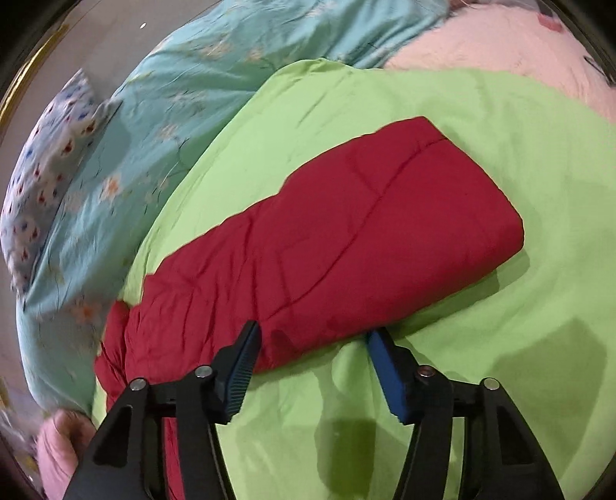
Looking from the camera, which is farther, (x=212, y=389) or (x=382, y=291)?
(x=382, y=291)

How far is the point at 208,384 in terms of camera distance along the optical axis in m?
0.070

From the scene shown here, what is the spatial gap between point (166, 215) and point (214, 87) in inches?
11.61

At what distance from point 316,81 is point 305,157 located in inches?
7.54

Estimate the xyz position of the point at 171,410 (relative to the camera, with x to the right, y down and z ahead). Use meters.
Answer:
(-0.050, 0.053, 0.061)

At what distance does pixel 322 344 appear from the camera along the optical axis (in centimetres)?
11.2

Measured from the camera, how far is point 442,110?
13.5 cm

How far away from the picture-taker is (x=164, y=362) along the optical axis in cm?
16.2

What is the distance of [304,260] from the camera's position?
0.395 feet

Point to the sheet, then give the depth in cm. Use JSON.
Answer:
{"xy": [500, 365], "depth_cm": 7.4}

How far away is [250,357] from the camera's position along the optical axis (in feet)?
0.317

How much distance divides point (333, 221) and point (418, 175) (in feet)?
0.155

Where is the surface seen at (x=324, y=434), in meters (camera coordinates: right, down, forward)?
(0.006, 0.087, 0.097)

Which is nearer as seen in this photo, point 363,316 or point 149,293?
point 363,316

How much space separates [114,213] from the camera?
0.368 meters

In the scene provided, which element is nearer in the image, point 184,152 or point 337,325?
point 337,325

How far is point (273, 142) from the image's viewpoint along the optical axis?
27.3cm
